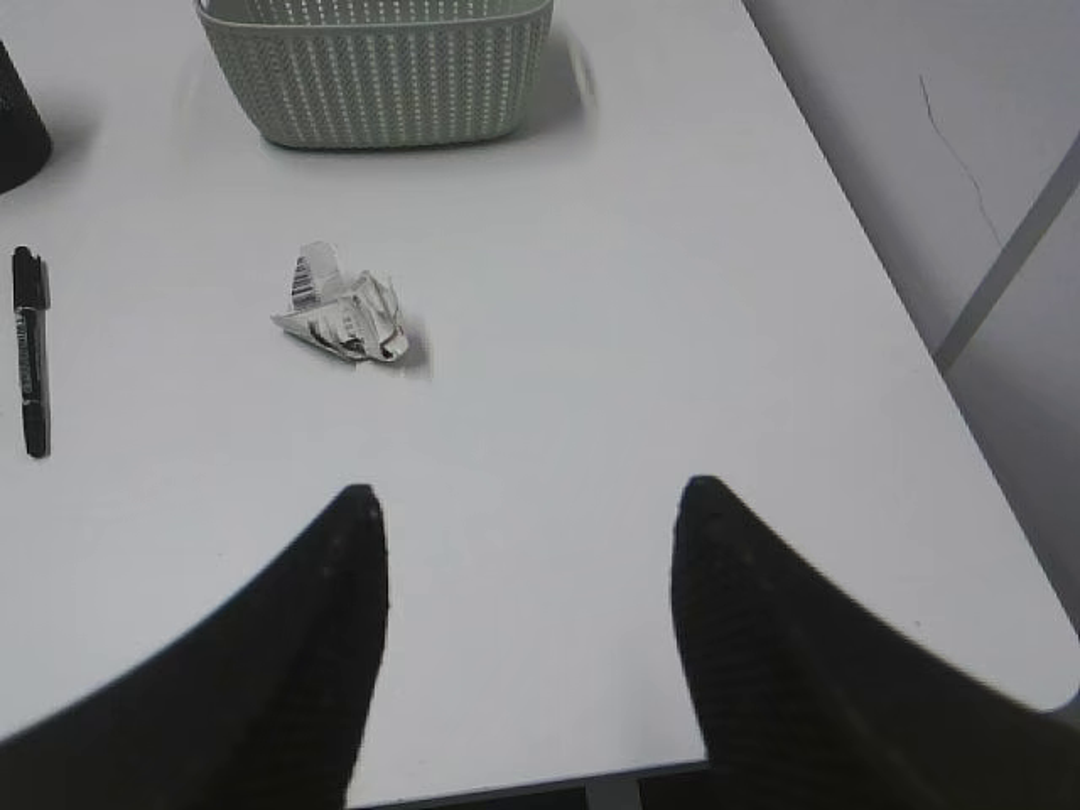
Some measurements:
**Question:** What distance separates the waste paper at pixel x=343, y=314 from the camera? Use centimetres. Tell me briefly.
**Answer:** 41.9 cm from the camera.

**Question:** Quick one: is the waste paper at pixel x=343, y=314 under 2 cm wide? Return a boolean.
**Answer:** False

